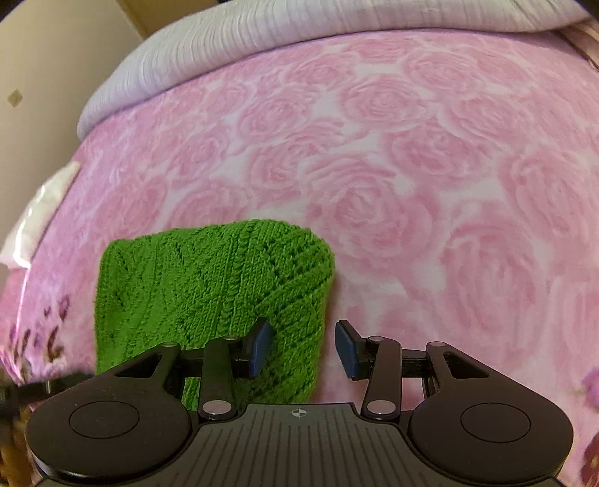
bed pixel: <261, 38>
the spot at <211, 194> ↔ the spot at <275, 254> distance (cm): 20.0
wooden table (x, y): No wooden table visible.
